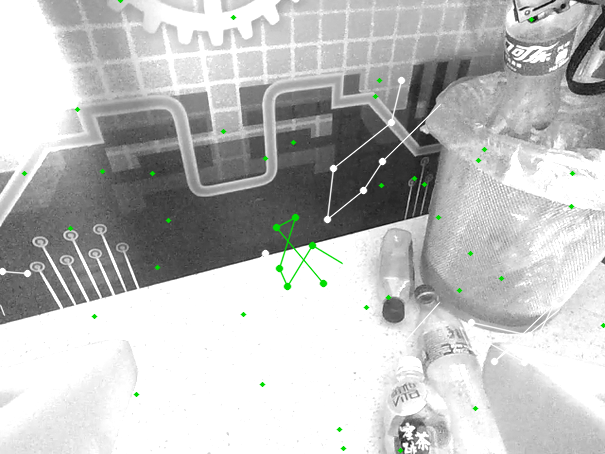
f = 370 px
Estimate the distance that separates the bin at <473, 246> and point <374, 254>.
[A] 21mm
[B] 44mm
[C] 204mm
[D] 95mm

C

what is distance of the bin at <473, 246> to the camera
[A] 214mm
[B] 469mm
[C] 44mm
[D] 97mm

B

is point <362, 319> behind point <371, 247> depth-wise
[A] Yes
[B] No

B

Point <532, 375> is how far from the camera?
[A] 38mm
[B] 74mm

B

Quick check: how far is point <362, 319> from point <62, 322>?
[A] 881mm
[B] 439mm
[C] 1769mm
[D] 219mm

B

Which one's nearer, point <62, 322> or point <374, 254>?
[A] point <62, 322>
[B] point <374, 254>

A

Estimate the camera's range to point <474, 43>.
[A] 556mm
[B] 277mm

A

